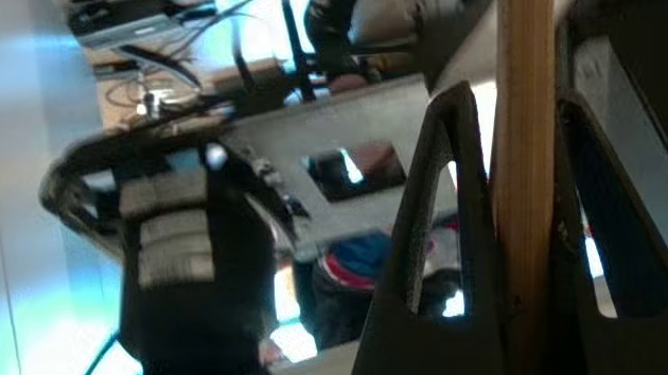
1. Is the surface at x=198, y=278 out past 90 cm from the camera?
Nope
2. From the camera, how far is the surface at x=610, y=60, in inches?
Approximately 11.8 in
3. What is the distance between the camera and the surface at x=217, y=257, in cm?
Approximately 37.8 cm
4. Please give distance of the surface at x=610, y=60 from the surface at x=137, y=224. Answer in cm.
Approximately 26.1 cm
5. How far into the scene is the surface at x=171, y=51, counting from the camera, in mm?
Approximately 1384 mm
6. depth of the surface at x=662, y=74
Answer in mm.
Approximately 289 mm
